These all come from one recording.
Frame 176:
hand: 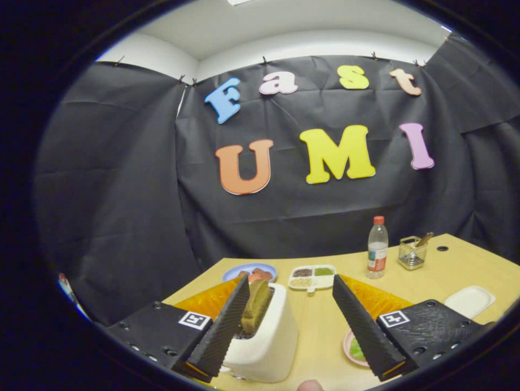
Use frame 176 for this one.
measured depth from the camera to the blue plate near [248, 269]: 650 millimetres
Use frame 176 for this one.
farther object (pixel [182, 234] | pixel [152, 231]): pixel [182, 234]
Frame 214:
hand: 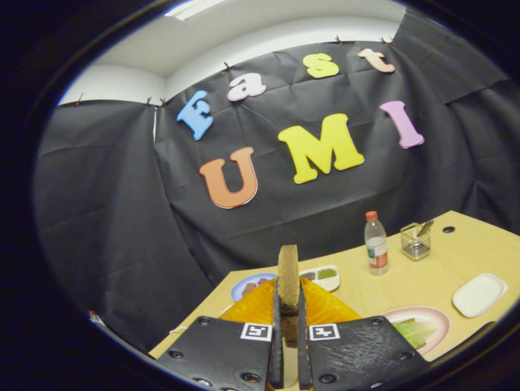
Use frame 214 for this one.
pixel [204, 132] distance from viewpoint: 943 millimetres
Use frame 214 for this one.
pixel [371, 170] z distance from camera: 717 millimetres
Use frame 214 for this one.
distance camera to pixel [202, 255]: 951 millimetres
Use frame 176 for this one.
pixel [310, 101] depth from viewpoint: 821 millimetres
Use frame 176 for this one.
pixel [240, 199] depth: 919 millimetres
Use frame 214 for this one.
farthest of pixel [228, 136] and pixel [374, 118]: pixel [228, 136]
